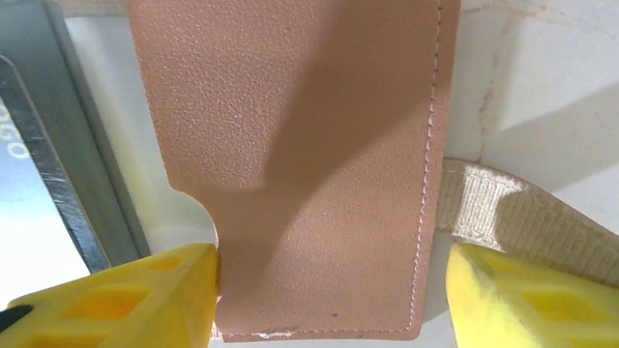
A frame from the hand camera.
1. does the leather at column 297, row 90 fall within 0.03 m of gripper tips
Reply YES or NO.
NO
